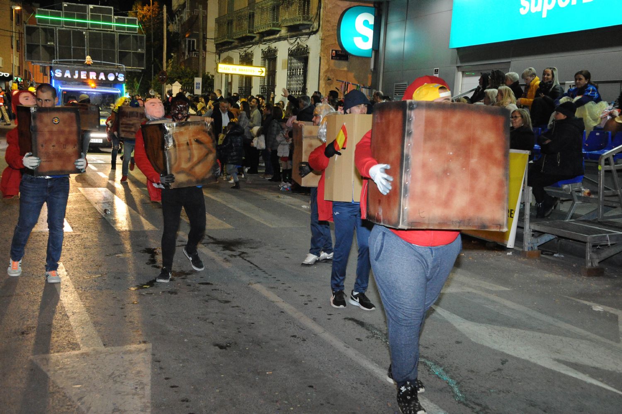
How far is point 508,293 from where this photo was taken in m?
6.55

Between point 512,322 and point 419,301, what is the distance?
2446 millimetres

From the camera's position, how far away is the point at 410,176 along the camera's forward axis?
3229 mm

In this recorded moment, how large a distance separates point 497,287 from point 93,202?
24.9 ft

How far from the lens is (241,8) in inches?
1363

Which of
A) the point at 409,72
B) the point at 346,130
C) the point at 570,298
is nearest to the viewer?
the point at 346,130

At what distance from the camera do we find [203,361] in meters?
4.31

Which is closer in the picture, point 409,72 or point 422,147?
point 422,147

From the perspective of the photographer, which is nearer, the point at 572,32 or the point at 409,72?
the point at 572,32

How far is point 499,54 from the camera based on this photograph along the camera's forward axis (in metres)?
15.4

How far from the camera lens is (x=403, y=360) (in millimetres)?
3605

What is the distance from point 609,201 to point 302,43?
19.2 metres

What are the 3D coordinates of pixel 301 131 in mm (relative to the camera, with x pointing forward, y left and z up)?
(7375, 114, 916)

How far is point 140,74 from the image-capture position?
49594 millimetres

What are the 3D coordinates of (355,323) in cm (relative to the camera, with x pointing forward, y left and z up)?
(530, -39, -102)

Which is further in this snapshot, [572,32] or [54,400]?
[572,32]

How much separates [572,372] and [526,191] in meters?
4.60

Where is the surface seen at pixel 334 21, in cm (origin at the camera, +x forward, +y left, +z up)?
(2423, -92, 742)

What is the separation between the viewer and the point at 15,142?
598 cm

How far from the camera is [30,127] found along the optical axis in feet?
19.1

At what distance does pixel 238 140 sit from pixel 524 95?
21.3 ft

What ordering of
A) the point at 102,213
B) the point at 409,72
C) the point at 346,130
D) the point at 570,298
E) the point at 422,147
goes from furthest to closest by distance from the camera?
the point at 409,72, the point at 102,213, the point at 570,298, the point at 346,130, the point at 422,147

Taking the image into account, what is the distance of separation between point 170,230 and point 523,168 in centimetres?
522
